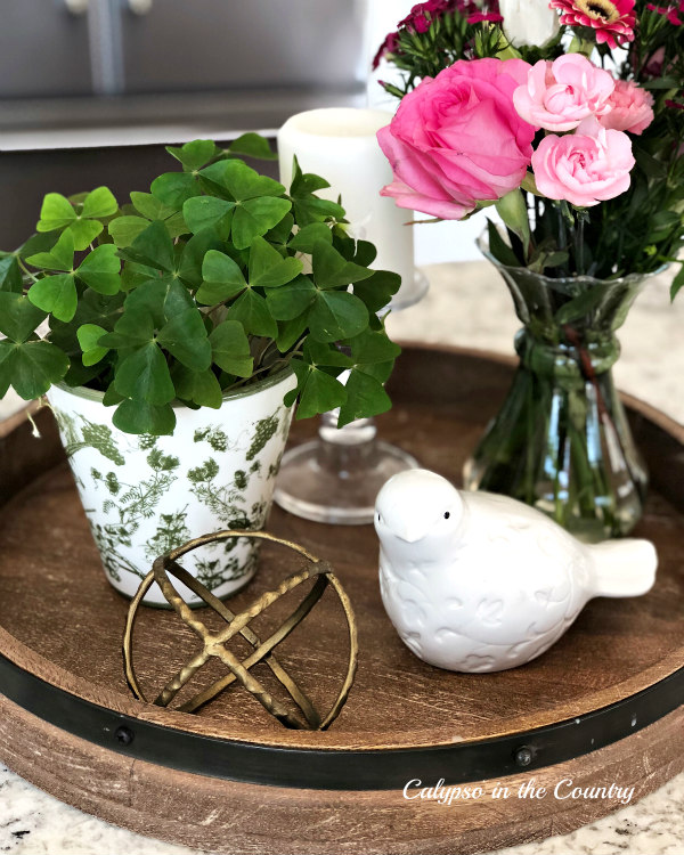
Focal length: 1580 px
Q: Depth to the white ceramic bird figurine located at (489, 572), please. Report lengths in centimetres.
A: The camera is 77 centimeters from the white ceramic bird figurine located at (489, 572).
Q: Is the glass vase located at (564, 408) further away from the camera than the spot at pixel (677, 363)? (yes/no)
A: No
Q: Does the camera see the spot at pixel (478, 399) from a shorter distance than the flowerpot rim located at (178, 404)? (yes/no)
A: No
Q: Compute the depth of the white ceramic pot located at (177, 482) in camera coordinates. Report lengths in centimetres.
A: About 79 centimeters.
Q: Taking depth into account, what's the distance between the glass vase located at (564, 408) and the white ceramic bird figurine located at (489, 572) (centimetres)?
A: About 16 centimeters, straight-line.
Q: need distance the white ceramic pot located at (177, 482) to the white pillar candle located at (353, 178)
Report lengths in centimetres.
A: ~21 centimeters
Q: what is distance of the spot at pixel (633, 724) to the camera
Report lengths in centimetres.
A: Estimated at 74 centimeters.
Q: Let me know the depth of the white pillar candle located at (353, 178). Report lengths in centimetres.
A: Its depth is about 88 centimeters.
